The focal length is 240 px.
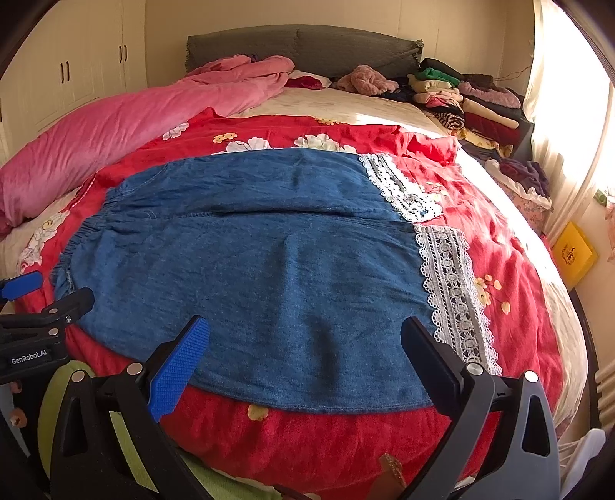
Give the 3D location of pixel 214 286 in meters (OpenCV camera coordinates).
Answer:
(-0.082, 0.030, 0.200)

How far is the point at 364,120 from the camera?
74.7 centimetres

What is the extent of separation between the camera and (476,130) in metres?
1.161

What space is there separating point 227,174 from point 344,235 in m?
0.195

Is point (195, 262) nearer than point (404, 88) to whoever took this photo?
Yes

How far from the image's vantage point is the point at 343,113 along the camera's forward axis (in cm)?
79.0

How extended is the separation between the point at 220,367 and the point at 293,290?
0.294ft

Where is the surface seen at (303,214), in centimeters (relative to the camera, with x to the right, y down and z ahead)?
(-0.2, -4.5, 27.8)

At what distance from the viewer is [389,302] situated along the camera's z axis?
7.96 inches

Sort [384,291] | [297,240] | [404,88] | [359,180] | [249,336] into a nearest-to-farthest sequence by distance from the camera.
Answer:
[249,336] < [384,291] < [297,240] < [359,180] < [404,88]

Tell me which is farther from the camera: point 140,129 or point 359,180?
point 140,129

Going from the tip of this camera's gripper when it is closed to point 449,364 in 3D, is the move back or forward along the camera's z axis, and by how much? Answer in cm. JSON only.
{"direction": "back", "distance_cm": 6.3}

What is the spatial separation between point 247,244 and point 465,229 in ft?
0.954

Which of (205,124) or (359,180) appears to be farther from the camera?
(205,124)

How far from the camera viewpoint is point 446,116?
1173 mm

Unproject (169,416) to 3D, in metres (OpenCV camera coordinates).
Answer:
(-0.112, 0.134, 0.136)

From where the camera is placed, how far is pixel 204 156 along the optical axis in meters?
0.360

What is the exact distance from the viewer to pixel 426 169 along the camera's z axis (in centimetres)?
40.4

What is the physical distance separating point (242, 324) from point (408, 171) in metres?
0.402

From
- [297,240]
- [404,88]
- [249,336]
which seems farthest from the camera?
[404,88]

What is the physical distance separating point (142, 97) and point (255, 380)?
2.424 ft

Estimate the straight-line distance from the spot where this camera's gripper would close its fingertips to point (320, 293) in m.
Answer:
0.077

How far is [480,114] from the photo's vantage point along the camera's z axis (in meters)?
1.085

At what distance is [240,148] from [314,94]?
1052 mm

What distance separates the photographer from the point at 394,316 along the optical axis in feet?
0.627

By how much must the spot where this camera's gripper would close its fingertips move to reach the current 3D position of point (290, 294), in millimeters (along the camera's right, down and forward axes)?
(-14, -1, 70)

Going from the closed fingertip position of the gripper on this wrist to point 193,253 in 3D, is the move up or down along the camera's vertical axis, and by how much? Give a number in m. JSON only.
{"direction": "up", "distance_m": 0.036}
